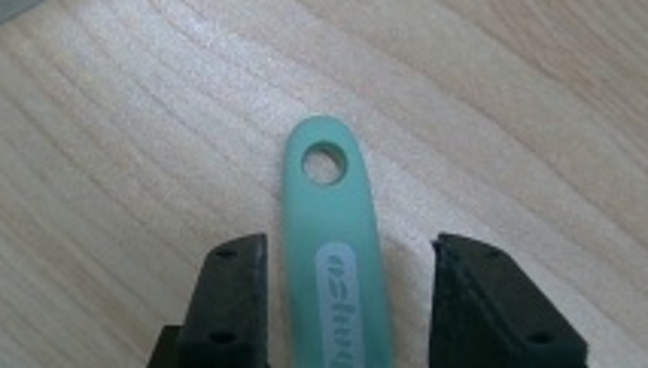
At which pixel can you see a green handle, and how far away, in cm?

345,339, 11.8 cm

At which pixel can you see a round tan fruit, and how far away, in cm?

I can't find the round tan fruit in this picture.

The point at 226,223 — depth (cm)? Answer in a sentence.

I'd say 12.1 cm.

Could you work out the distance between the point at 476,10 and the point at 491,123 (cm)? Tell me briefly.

Roughly 2.2 cm in a straight line.

